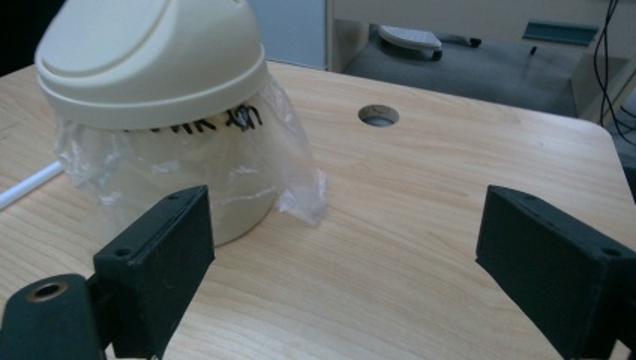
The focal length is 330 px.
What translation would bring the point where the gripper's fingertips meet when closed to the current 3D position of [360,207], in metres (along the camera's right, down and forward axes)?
(0.030, 0.015, 0.174)

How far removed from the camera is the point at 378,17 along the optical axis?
4.482ft

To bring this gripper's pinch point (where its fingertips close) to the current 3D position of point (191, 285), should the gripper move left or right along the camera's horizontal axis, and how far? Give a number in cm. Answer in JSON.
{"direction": "left", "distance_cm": 4.0}

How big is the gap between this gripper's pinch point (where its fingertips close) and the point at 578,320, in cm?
6.7

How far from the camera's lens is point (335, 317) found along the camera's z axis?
0.714 ft

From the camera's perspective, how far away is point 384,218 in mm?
278

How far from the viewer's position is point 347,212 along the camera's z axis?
11.15 inches

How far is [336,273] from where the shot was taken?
24.1cm

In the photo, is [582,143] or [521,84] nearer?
[582,143]

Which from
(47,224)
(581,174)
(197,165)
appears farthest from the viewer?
(581,174)

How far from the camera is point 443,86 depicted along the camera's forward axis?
159.3cm

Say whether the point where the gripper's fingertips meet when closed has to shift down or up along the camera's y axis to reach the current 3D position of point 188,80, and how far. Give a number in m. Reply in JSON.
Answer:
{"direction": "up", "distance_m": 0.060}

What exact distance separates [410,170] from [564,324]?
0.259m

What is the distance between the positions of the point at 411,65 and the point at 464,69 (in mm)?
272

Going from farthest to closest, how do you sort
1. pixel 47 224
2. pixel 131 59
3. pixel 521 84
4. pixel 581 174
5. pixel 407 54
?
pixel 407 54, pixel 521 84, pixel 581 174, pixel 47 224, pixel 131 59

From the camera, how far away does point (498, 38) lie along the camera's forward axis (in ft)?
3.972

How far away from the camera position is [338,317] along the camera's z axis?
0.218 m

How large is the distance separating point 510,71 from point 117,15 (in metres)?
1.958

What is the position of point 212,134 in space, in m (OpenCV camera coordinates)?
(-0.061, -0.027, 0.190)

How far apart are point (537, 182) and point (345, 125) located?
7.91 inches

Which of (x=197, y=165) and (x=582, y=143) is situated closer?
(x=197, y=165)

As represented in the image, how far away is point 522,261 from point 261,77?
0.581 ft

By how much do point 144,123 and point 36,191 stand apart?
23.2cm

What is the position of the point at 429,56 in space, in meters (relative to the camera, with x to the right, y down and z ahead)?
(0.644, -0.709, 1.843)

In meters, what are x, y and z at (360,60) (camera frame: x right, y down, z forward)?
(0.250, -0.678, 1.835)

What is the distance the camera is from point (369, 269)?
0.243m

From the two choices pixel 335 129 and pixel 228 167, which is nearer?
pixel 228 167
